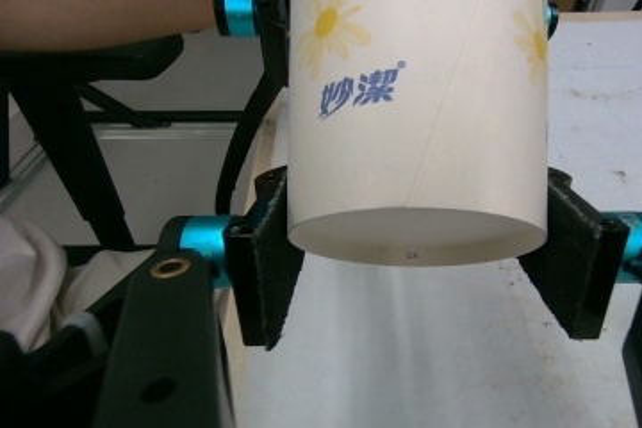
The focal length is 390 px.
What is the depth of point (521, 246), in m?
0.090
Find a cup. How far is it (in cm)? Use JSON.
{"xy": [419, 115], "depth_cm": 6.9}
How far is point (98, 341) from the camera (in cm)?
6.8
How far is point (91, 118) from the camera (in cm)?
143.5
